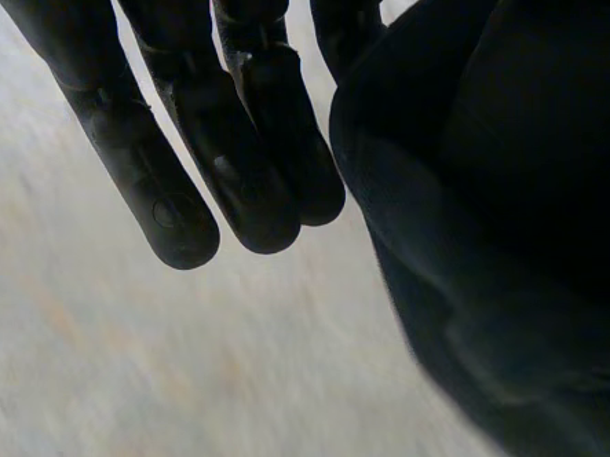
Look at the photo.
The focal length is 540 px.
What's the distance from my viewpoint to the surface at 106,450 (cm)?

57.1

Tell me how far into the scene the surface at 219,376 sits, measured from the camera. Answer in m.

0.579

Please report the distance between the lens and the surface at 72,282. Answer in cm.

62.2

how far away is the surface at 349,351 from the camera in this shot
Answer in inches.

22.5

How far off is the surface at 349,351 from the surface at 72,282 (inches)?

12.7

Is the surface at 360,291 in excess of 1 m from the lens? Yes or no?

No.

